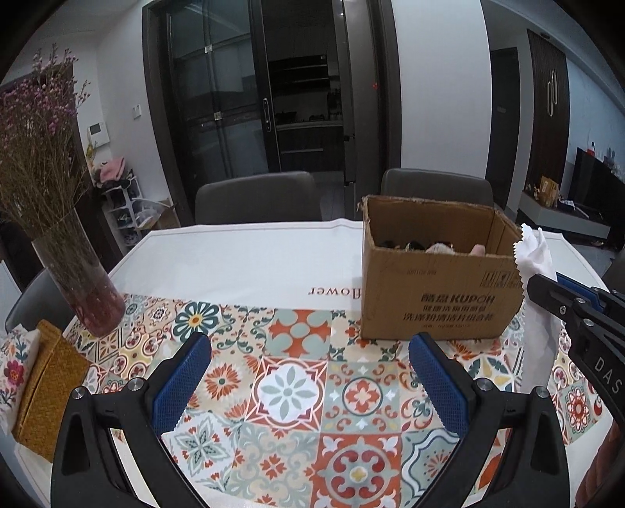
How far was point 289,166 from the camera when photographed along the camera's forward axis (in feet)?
10.562

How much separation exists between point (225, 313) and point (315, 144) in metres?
3.116

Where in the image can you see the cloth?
(535,250)

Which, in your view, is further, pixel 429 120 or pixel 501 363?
pixel 429 120

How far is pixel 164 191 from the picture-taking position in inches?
58.82

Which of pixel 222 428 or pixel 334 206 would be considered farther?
pixel 334 206

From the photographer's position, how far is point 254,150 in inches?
54.80

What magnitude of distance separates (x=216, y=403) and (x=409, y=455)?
241mm

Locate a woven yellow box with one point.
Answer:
(51,387)

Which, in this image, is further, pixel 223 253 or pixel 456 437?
pixel 223 253

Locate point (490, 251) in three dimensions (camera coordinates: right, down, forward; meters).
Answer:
(0.308, -0.026, 0.324)

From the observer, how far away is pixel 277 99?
2882 mm

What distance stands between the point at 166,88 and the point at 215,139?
58.2 centimetres

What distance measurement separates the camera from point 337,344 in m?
0.323

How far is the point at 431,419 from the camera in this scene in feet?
0.705

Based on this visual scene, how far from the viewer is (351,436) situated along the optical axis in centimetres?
21.7

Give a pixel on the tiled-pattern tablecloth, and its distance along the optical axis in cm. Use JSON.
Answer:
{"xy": [289, 391], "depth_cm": 27.1}

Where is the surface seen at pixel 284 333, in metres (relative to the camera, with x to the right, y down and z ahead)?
(-0.037, 0.100, 0.346)

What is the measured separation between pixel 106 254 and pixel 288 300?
1.916 meters

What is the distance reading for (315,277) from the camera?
44.1cm
